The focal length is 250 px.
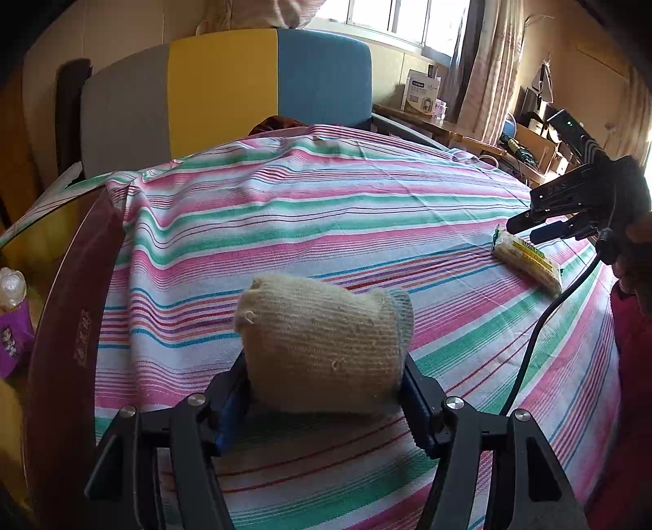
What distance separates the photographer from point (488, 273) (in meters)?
0.199

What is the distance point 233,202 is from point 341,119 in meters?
0.791

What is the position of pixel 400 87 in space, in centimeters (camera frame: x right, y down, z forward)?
(42.2, -108.8, 101.0)

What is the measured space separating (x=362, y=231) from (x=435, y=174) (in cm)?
26.0

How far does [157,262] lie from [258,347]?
5.44 inches

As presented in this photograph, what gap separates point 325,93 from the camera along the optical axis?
2.312 ft

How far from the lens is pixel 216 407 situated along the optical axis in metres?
0.069

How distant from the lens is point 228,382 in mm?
83

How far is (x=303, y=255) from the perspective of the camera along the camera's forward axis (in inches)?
7.08

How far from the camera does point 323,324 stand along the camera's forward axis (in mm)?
89

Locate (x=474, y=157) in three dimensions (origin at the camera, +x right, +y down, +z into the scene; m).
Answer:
(0.452, -0.383, 0.576)

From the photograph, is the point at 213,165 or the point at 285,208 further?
the point at 213,165

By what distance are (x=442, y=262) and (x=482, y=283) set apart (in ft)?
0.136

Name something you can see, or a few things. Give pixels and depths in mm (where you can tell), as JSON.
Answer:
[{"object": "striped cloth", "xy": [327, 212], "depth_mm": 229}, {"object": "balled beige knitted sock", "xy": [321, 345], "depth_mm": 87}, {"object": "cluttered desk", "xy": [530, 138]}]

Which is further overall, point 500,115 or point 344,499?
point 500,115

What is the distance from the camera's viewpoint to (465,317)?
0.157m

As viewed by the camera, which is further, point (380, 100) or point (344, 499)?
point (380, 100)

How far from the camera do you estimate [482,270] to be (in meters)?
0.201
